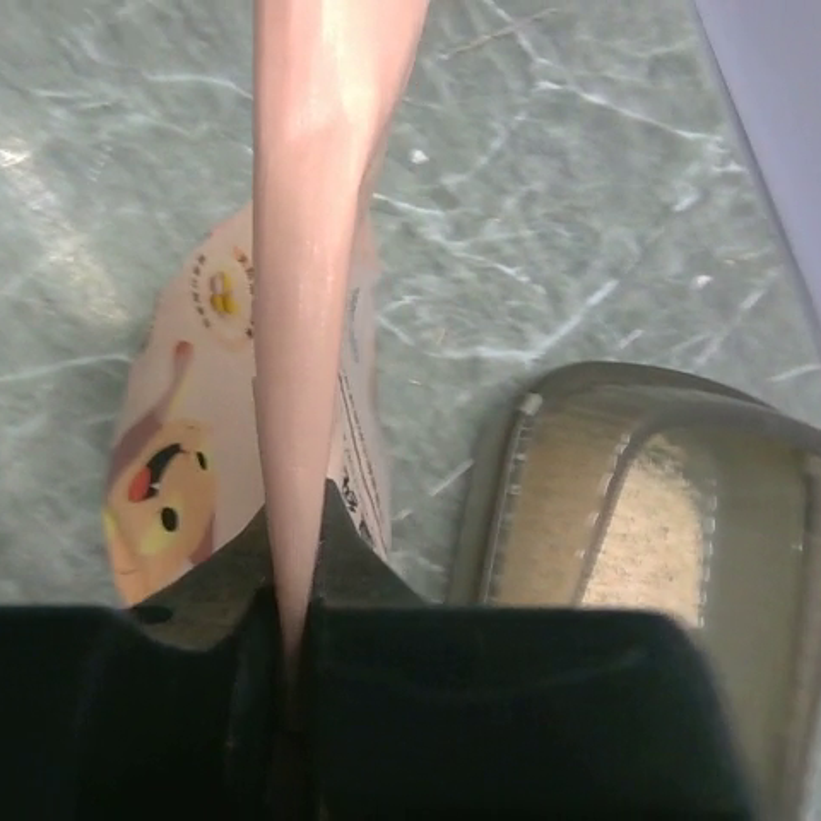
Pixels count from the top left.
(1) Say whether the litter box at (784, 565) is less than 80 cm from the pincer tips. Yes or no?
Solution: yes
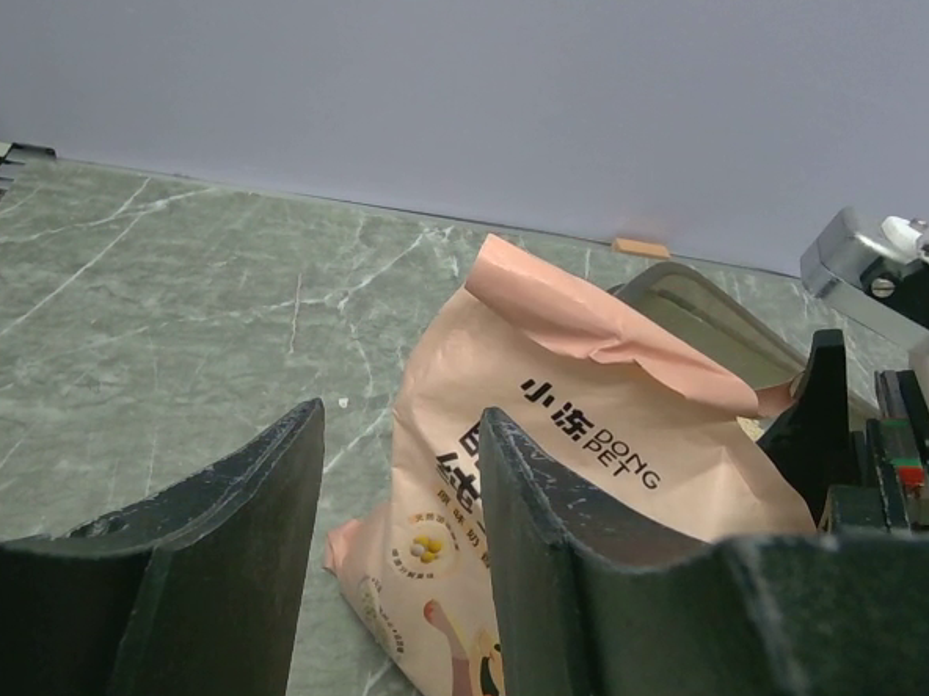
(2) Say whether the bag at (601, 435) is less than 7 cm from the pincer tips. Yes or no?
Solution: no
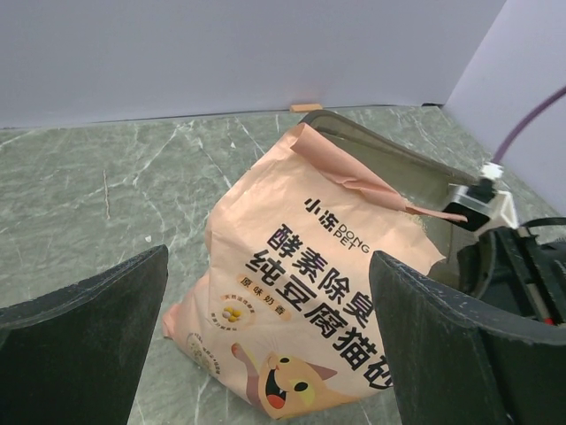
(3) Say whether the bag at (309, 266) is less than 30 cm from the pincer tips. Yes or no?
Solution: yes
